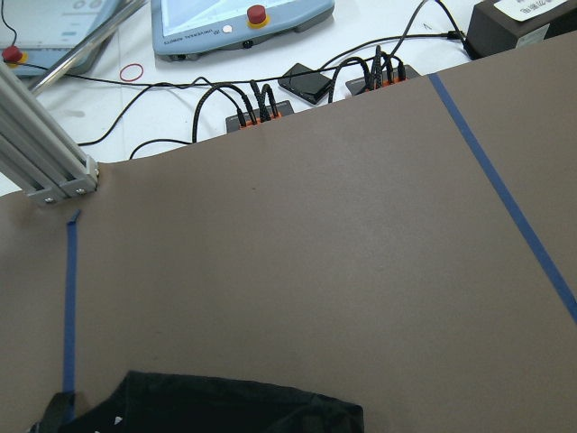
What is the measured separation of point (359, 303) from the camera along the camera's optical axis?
0.340 meters

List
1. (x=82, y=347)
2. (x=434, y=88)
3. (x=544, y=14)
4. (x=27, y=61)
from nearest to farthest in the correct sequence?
(x=82, y=347), (x=434, y=88), (x=544, y=14), (x=27, y=61)

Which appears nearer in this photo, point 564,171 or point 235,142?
point 564,171

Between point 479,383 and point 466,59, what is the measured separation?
0.467m

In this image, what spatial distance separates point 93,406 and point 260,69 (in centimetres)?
50.6

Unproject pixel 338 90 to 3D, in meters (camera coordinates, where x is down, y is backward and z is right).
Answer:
(-0.175, -0.586, 0.069)

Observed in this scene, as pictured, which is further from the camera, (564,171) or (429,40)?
(429,40)

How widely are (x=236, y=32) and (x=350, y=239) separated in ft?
1.435

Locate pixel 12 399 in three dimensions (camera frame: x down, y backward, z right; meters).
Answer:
(0.151, -0.341, -0.228)

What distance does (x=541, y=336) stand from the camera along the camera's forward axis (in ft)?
1.009

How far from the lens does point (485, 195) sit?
37.1 centimetres

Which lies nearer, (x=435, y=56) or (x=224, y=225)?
(x=224, y=225)

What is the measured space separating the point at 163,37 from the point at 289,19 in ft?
0.677

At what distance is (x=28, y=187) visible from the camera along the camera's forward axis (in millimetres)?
404

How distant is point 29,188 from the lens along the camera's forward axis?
0.407 m

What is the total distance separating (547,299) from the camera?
320mm

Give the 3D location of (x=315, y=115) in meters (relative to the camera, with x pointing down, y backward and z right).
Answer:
(-0.106, -0.444, 0.028)

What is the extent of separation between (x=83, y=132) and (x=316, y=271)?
1.550 feet

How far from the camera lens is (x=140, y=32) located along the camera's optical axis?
2.424 ft

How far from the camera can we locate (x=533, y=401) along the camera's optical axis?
28.8cm

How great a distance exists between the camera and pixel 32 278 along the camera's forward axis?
394 mm

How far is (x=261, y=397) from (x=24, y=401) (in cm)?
19.8

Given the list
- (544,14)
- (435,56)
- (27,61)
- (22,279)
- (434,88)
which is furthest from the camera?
(27,61)
